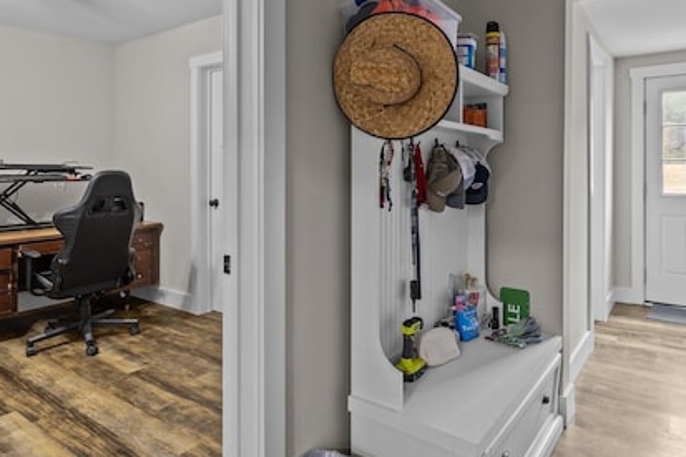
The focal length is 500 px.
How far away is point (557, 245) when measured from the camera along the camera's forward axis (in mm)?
2220

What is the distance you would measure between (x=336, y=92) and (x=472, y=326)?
4.12 ft

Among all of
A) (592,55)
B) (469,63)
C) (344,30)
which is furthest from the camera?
(592,55)

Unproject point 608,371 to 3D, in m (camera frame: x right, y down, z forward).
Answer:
(1.55, 0.82, 2.88)

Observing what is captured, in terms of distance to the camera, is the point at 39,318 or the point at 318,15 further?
the point at 39,318

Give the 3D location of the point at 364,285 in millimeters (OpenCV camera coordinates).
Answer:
(75, 178, 1643)

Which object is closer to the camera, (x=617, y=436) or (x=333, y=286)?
(x=333, y=286)

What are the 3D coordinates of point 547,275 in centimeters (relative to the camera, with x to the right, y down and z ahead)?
(95, 21, 226)

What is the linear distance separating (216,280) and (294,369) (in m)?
2.70

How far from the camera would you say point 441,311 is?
227 centimetres

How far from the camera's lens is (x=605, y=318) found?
3844 millimetres

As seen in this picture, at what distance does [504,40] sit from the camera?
219cm

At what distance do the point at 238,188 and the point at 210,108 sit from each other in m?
2.80

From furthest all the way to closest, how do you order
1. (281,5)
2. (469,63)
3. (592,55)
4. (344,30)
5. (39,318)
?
1. (39,318)
2. (592,55)
3. (469,63)
4. (344,30)
5. (281,5)

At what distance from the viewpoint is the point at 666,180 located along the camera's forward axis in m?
3.97

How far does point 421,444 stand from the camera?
1.57 m

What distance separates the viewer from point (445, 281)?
229 centimetres

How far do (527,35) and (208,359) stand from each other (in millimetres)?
2584

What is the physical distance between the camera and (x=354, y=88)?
1497 mm

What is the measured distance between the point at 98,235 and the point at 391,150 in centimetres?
239

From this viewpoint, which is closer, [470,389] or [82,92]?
[470,389]

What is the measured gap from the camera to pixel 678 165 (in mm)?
3904

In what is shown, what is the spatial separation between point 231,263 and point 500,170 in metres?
1.45
